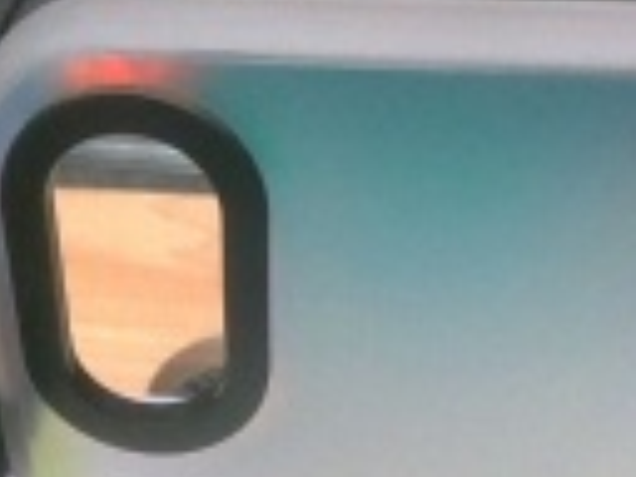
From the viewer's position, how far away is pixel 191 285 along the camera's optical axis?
35.5cm

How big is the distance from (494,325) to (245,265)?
18 mm

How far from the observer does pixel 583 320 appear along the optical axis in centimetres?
7.6

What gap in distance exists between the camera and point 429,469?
0.271 feet

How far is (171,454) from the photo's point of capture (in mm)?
82

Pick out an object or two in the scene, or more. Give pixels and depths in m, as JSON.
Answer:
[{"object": "frosted translucent phone case", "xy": [474, 434], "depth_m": 0.081}]

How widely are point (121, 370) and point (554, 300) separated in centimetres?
26.9

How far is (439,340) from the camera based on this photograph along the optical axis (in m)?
0.076

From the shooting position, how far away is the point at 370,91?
6.7 cm

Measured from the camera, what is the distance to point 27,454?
83mm

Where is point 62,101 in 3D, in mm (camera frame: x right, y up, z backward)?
(-16, 9, -68)

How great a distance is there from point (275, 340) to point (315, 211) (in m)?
0.011

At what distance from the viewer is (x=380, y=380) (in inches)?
3.09

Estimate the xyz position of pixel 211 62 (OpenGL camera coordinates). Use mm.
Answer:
(-7, 11, -67)
